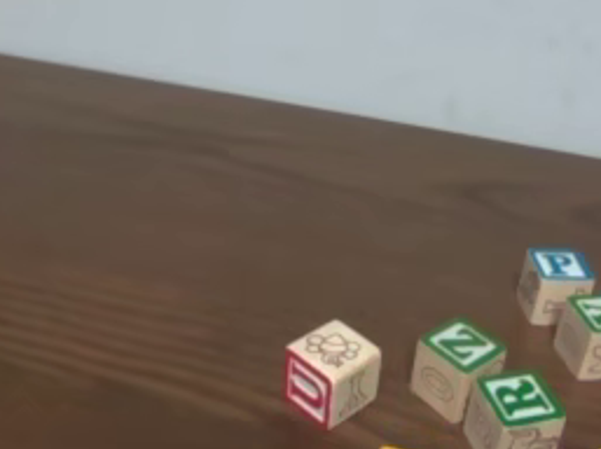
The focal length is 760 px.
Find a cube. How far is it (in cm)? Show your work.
Position in the image: (328, 358)
Opposite edges: (299, 340), (365, 406)
Size in the image = sqrt((365 - 299)^2 + (406 - 340)^2) = 93 px
Real size ≈ 4.2 cm
Distance from the camera = focal length * real size / size in the image = 760 * 4.2 / 93 = 34.3 cm
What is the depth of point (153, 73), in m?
0.642
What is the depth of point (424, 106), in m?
0.614
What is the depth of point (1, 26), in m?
0.647
